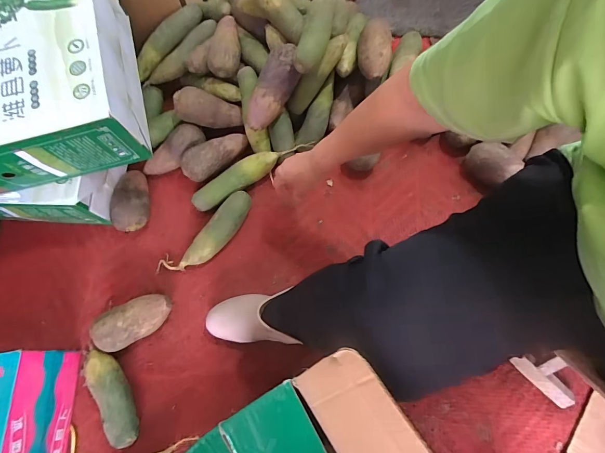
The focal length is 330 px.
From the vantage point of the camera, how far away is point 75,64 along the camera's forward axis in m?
0.514

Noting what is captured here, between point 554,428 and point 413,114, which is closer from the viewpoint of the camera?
point 413,114

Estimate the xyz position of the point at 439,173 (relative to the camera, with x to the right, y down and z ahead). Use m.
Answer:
(0.316, -0.122, 0.751)

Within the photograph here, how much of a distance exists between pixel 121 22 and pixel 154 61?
14.9 cm

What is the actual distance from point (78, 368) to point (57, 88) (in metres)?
0.500

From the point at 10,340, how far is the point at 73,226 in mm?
254

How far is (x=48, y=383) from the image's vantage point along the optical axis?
1.834ft

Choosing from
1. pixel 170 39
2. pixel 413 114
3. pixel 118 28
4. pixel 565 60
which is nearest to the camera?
pixel 565 60

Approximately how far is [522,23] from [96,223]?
2.606 feet

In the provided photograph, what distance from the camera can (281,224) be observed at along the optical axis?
2.375ft

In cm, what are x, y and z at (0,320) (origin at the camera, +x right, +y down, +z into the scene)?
(-61.9, 19.2, 66.8)

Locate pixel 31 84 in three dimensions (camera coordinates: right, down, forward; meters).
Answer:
(-0.424, -0.222, 0.509)

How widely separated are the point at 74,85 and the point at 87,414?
57.8 cm

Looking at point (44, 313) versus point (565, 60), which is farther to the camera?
point (44, 313)

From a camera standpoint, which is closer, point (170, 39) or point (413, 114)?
point (413, 114)

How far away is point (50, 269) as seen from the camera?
2.307ft

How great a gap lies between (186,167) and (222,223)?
159 millimetres

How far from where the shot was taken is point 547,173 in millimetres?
361

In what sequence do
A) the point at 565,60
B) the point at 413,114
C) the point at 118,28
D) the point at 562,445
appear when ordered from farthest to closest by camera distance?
the point at 118,28, the point at 562,445, the point at 413,114, the point at 565,60

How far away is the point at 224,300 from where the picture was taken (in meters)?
0.659

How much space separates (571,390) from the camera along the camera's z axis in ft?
1.900

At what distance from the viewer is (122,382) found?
58.5cm

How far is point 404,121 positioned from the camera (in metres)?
0.384
